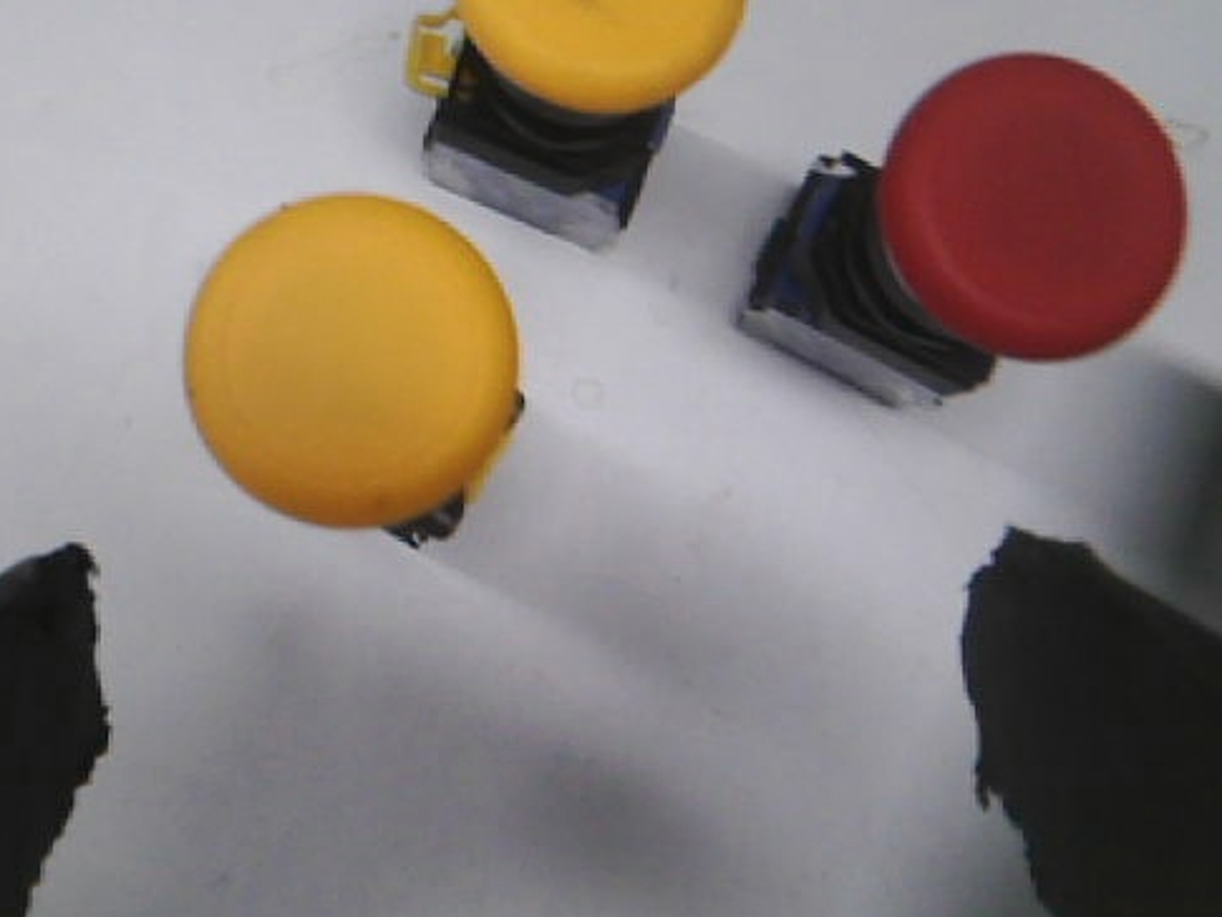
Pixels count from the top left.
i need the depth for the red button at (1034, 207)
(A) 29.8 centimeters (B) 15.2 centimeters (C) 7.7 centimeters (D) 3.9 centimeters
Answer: (B)
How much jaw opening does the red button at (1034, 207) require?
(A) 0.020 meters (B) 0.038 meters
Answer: (B)
